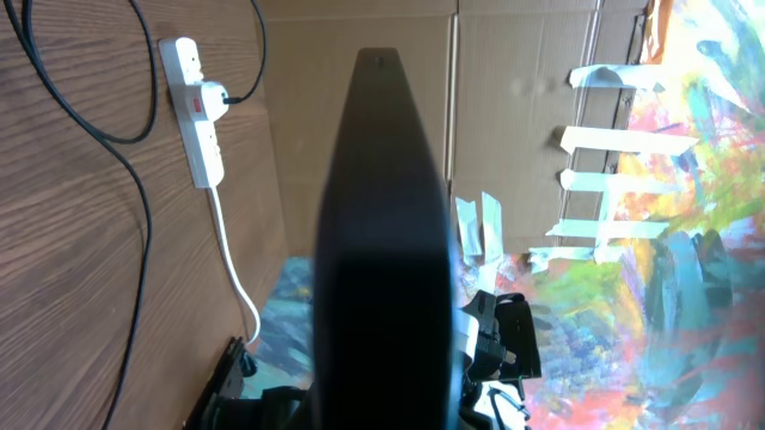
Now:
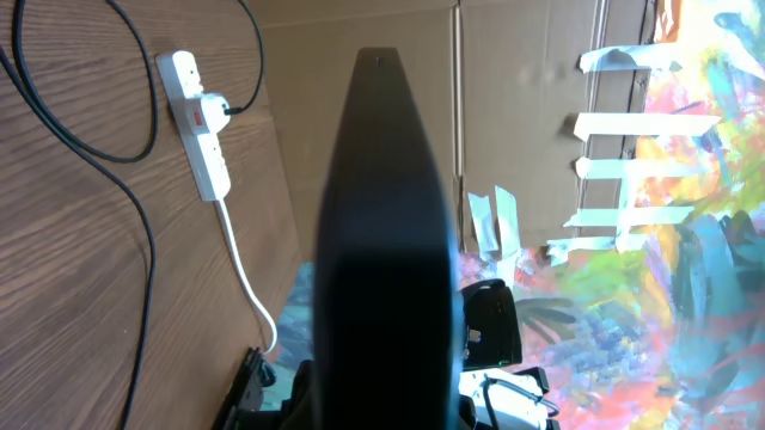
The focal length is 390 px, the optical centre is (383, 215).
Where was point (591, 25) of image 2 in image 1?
[582, 43]
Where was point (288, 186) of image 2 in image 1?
[279, 180]
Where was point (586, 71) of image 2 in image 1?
[575, 86]
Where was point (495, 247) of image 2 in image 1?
[478, 252]
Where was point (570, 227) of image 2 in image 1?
[552, 236]
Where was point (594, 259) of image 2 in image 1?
[573, 269]
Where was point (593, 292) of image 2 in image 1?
[570, 300]
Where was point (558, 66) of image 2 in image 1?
[549, 79]
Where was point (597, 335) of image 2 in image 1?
[571, 342]
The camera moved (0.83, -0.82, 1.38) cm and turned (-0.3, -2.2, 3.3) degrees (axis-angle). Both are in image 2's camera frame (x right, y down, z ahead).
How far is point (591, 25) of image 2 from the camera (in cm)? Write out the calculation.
In image 1: (582, 43)
Lens distortion: small
With the camera's turn undone = (582, 43) rotated by (0.3, 2.2, -3.3) degrees = (591, 25)
Parallax in x = 591 − 591 = 0 px, too small to triangulate
Depth by eye ≈ 83.0 cm
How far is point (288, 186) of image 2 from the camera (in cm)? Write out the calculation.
In image 1: (279, 180)
Lens distortion: small
With the camera's turn undone = (279, 180) rotated by (0.3, 2.2, -3.3) degrees = (293, 184)
Parallax in x = 293 − 288 = 5 px, too small to triangulate
Depth by eye ≈ 100.5 cm
